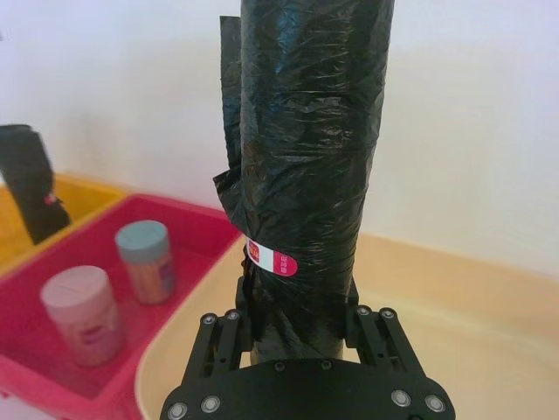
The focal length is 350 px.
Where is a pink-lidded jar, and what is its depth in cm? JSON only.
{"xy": [79, 301], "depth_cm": 27.6}
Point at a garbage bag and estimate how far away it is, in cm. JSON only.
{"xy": [315, 56], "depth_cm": 9.7}
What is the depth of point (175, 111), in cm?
39.8
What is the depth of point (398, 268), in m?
0.373
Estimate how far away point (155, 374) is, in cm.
24.4
